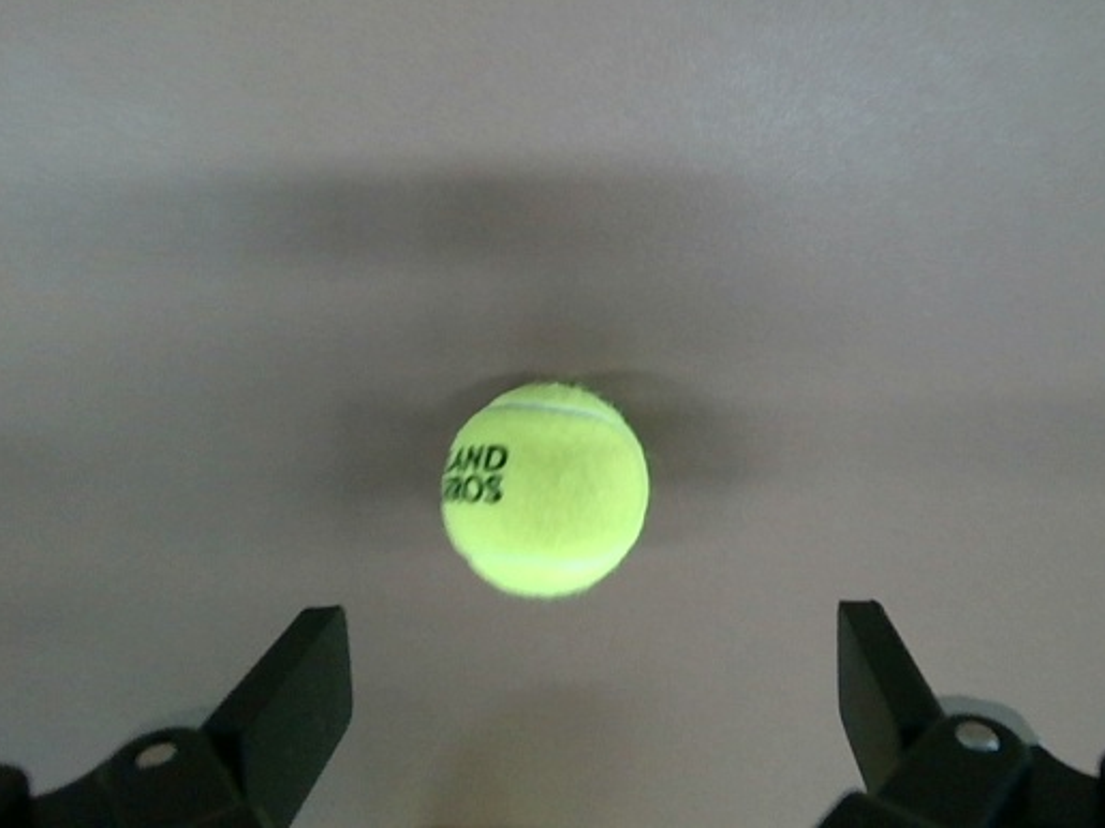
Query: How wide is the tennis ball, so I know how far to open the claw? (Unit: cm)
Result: 6.4
